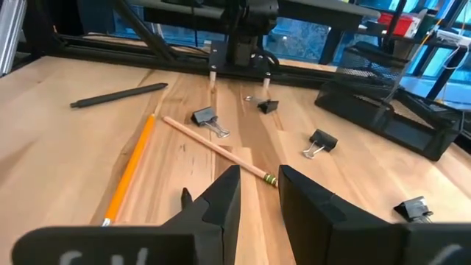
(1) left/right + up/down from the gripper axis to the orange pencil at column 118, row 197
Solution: left 11.7 centimetres; down 7.0 centimetres
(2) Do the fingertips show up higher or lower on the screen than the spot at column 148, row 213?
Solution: higher
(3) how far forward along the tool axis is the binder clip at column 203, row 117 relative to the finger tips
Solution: 21.6 centimetres
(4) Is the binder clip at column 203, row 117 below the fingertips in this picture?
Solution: no
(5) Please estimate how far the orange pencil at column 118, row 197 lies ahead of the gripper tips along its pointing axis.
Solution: 7.8 centimetres
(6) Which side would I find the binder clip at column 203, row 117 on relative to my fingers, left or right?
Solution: left
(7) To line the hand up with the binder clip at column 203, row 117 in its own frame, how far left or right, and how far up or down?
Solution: left 6.1 centimetres; down 3.9 centimetres
